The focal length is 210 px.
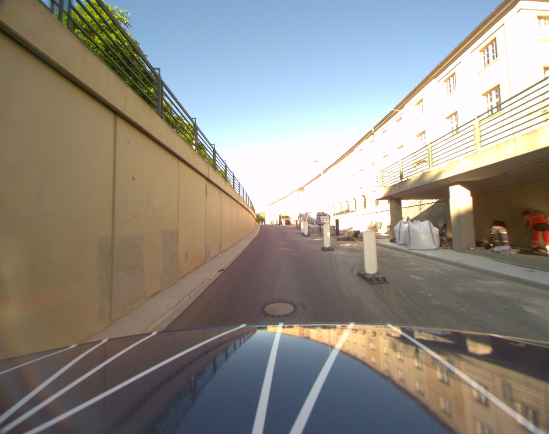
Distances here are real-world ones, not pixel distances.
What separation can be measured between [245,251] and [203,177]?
5028 mm

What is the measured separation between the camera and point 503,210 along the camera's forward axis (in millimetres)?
9420

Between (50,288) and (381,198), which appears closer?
(50,288)

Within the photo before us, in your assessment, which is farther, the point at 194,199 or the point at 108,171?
the point at 194,199

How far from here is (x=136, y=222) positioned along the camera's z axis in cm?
370

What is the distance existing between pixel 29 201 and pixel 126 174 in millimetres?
1445

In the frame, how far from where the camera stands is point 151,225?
4.14m

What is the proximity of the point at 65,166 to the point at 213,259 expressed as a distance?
5.87m

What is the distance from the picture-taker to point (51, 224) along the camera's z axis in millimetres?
2347

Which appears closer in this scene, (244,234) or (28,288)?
(28,288)

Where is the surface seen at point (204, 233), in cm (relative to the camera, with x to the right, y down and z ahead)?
(-232, 54, 711)

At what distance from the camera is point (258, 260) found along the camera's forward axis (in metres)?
8.42

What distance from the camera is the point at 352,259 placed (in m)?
8.10

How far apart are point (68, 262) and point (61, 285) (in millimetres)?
246

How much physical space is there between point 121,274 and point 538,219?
1326 cm

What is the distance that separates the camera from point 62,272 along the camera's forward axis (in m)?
2.46

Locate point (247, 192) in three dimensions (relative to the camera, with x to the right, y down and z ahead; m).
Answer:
(-2.38, -2.17, 18.53)

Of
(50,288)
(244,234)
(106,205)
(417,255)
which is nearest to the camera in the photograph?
(50,288)

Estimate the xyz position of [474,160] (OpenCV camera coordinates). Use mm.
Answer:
(6137, -1746, 6253)

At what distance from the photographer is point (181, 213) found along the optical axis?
17.7 feet

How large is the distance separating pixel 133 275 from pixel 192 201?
286 cm

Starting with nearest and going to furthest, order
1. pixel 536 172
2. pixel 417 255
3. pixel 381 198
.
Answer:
pixel 536 172
pixel 417 255
pixel 381 198

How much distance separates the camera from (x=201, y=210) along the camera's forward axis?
6.82 metres
